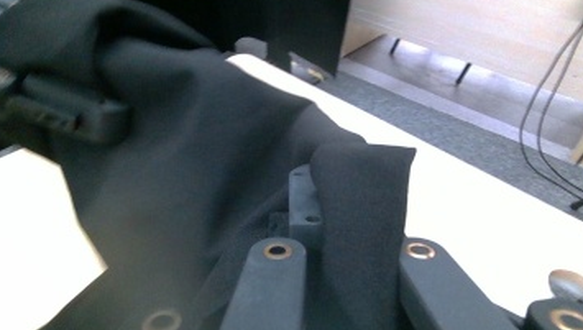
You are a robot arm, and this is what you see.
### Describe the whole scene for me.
A black gripper at the bottom of the view is holding up a piece of dark fabric over a white tabletop. Beyond the table there's a grey floor, a light wooden surface at the top right and a dark cable hanging on the right. A large black object stands in the background at the top.

### I'm trying to tell which is farther from the camera, pixel (536, 64) or pixel (97, 176).
pixel (536, 64)

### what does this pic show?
A wrist-camera view of a black robot gripper with a dark cloth bunched up at its fingers, above a white table.

### What's the camera's distance to pixel (123, 53)? (in metres)
0.147m

### How far is the small round metal disc near (569, 289) from me, looking through this camera? (in metres)
0.302m

